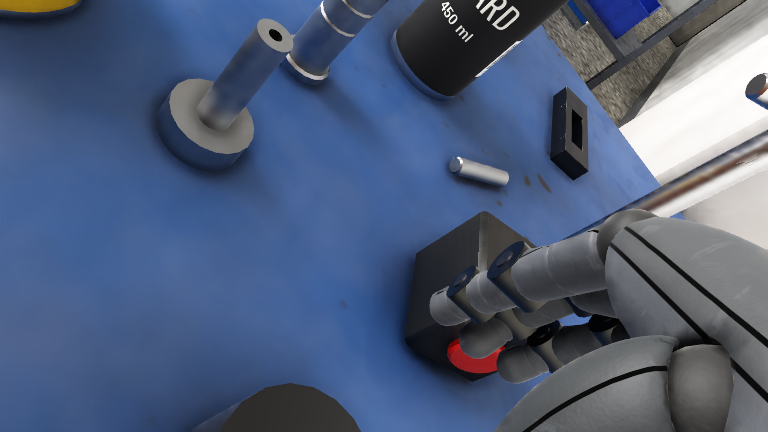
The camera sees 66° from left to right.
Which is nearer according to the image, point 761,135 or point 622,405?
point 622,405

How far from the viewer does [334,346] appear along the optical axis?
26.8 cm

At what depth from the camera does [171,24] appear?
0.30m

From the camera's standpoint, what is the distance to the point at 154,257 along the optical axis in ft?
0.76

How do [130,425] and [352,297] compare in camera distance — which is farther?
[352,297]

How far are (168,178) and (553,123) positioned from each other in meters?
0.38

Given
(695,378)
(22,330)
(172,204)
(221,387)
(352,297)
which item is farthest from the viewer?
(352,297)

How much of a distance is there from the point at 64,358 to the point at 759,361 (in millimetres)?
198

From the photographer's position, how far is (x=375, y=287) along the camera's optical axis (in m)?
0.30

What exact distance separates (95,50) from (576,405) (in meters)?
0.26

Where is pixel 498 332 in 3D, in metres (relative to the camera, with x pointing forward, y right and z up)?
(0.177, 0.034, -0.035)

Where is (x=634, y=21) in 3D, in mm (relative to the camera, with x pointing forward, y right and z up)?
(2336, 981, 762)

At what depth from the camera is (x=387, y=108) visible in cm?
38.3

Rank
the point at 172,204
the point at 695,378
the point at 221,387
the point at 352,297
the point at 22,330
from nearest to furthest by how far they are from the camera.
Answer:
the point at 695,378 → the point at 22,330 → the point at 221,387 → the point at 172,204 → the point at 352,297

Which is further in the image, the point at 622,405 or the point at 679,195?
the point at 679,195

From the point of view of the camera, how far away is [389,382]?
0.912 feet

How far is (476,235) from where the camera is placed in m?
0.29

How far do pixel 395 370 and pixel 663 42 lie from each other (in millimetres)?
4702

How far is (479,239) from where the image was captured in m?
0.29

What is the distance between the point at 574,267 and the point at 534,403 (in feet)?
0.16

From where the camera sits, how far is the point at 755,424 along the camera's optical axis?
63mm

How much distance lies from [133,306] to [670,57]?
4605 mm

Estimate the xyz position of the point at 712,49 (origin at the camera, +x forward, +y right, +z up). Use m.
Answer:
(3.005, 1.655, 0.839)
